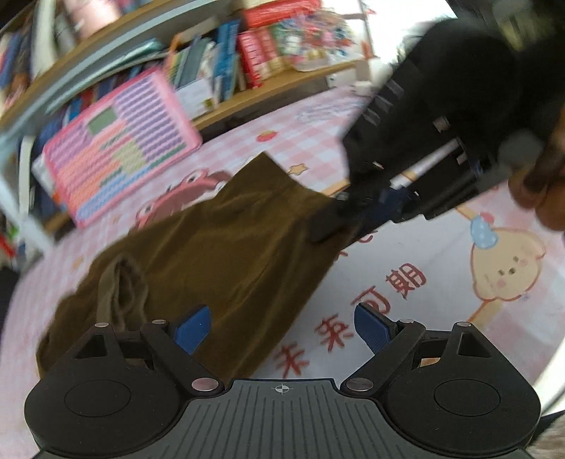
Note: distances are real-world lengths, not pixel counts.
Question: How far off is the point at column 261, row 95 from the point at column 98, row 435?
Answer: Approximately 58.4 cm.

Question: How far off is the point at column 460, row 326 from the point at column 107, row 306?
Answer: Approximately 24.2 cm.

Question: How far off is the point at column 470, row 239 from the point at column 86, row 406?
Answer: Approximately 26.6 cm.

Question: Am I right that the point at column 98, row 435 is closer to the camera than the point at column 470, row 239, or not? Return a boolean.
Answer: True

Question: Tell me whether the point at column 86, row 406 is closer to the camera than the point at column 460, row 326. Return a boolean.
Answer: True

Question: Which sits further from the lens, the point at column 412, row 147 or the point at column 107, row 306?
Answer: The point at column 107, row 306.

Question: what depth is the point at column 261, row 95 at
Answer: Approximately 49.8 cm.

